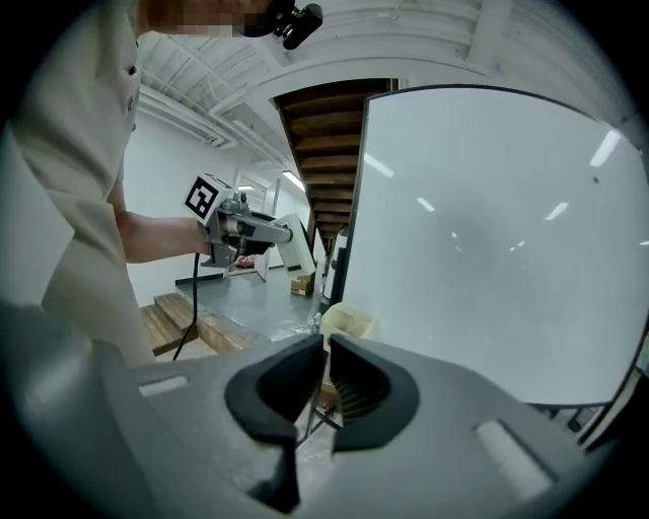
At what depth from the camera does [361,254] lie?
42.6 cm

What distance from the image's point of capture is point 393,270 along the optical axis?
372mm

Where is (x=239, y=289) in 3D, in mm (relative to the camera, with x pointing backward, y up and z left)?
(-2217, -516, 1368)

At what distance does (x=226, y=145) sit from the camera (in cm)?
184.7

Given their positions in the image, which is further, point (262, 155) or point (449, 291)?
point (262, 155)

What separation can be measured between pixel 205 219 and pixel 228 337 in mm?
1306

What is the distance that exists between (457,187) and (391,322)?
0.380m

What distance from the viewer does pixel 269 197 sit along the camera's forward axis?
9.815ft

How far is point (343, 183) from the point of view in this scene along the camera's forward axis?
214.1 centimetres

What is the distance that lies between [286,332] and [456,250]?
1.470 meters

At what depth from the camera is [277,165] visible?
109.72 inches

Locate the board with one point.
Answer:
[487,234]

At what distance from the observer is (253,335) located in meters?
1.192

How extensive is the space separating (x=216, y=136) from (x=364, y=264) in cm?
276.4

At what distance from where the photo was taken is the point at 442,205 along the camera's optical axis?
30.1 centimetres

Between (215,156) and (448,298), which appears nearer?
(448,298)

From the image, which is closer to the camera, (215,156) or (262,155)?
(215,156)

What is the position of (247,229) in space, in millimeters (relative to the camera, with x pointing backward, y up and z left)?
(-222, 43, 122)
